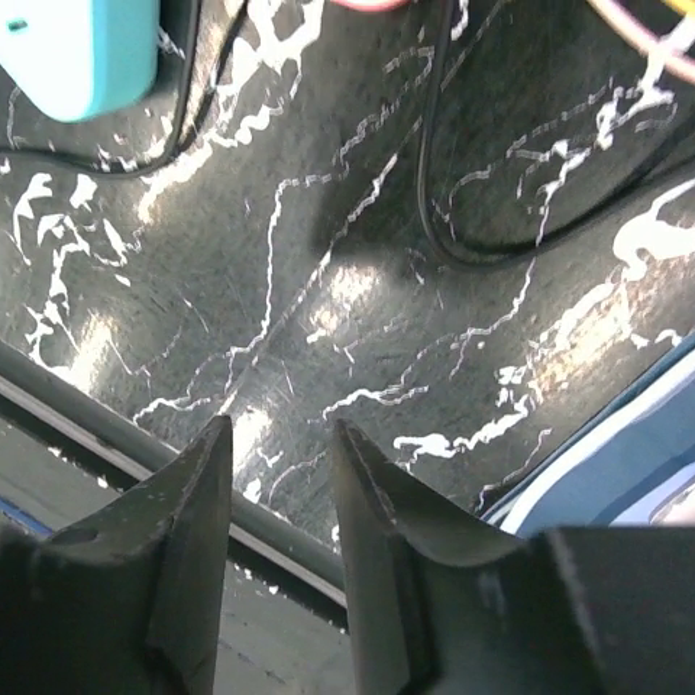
Q: From the camera, how far is the teal power strip? In cm, please.
A: About 14.8 centimeters.
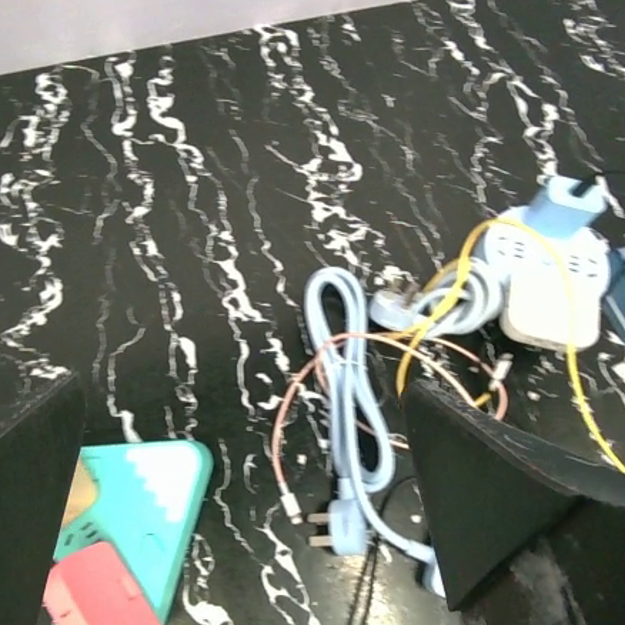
Q: From the camera, how far is the teal triangle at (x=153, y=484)? In cm, please.
A: About 35.9 centimeters.
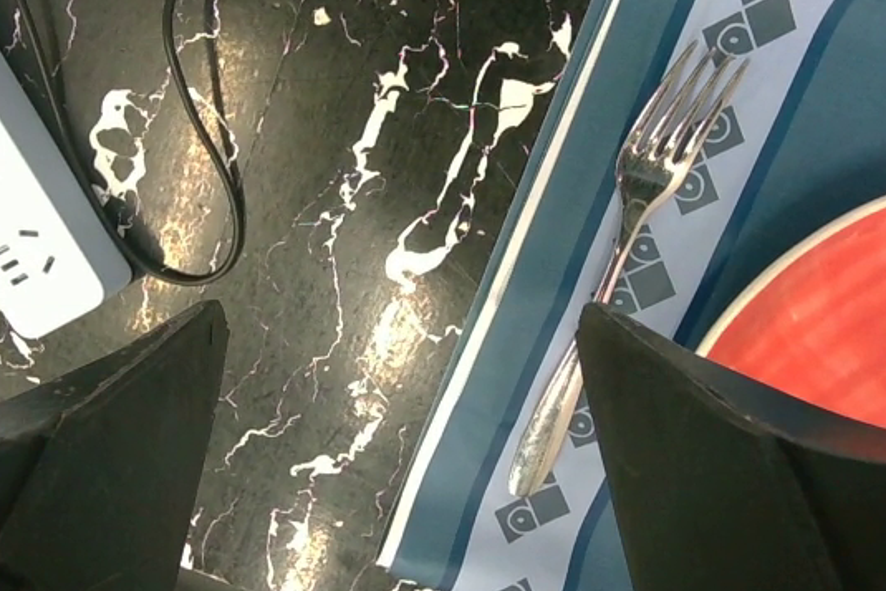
Q: From the camera, how far is the fork? In cm, please.
A: About 23.8 centimeters.
